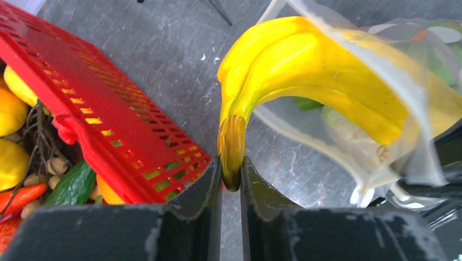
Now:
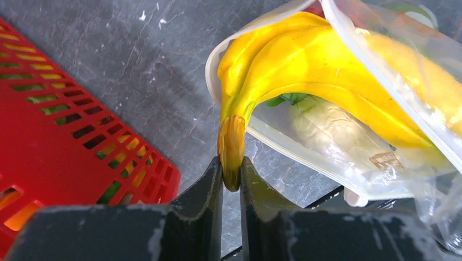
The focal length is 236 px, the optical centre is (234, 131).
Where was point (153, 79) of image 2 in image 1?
[209, 101]
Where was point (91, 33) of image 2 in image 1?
[169, 73]
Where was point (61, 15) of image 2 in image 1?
[152, 64]
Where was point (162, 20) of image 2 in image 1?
[216, 58]
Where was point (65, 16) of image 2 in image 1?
[154, 64]
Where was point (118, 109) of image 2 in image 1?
[183, 126]
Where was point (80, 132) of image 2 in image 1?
[157, 131]
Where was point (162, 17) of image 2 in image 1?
[216, 56]
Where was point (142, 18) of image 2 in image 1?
[203, 58]
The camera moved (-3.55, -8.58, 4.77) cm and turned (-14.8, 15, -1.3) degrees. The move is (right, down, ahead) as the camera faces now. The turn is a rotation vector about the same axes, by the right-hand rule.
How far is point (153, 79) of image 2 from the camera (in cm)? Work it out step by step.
Same point in image 1: (209, 101)
Lens distortion: small
With the camera's turn undone = (209, 101) rotated by (14.8, -15, 1.3) degrees = (140, 29)
Disparity in y = 29 - 79 = -50 px
Pixels from centre = 29 - 131 = -102 px
Depth = (focal length * move down - pixels from centre * move ahead) / disparity = (236 * (-8.58) - (-102) * 4.77) / (-50) = (-2024.88 - (-486.54)) / (-50) = -1538.34 / (-50) = 30.8 cm
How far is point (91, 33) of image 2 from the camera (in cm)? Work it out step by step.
Same point in image 1: (169, 73)
Lens distortion: small
With the camera's turn undone = (169, 73) rotated by (14.8, -15, 1.3) degrees = (85, -13)
Disparity in y = -13 - 33 = -46 px
Pixels from centre = -13 - 131 = -144 px
Depth = (focal length * move down - pixels from centre * move ahead) / disparity = (236 * (-8.58) - (-144) * 4.77) / (-46) = (-2024.88 - (-686.88)) / (-46) = -1338 / (-46) = 29.1 cm
